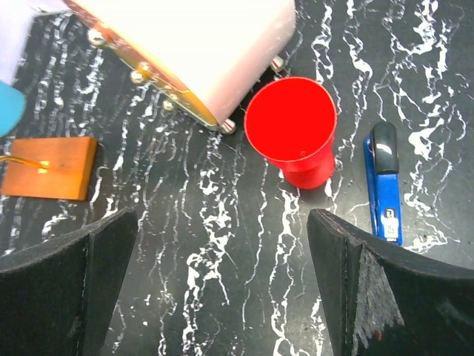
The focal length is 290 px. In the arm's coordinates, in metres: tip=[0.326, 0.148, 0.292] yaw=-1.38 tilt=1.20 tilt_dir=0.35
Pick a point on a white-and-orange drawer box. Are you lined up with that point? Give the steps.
White-and-orange drawer box: pixel (185, 37)
Spot straight below the gripper: (300, 245)
Error right in the image ~ -0.064 m
Error up in the image ~ 0.180 m
Image right, in the arm's axes = (cos(yaw), sin(yaw)) = (cos(-1.38), sin(-1.38)) = (0.190, -0.982)
Image up, in the arm's axes = (-sin(yaw), cos(yaw)) = (0.982, 0.190)
Move = error right * image right + error up * image up = -0.064 * (0.190, -0.982) + 0.180 * (0.982, 0.190) = (0.165, 0.097) m
Goal = tip + move = (0.326, 0.148) + (0.165, 0.097) = (0.491, 0.245) m
Distance to move = sqrt(0.165**2 + 0.097**2) = 0.191 m
Lined up (within 0.02 m)? 0.191 >= 0.02, so no
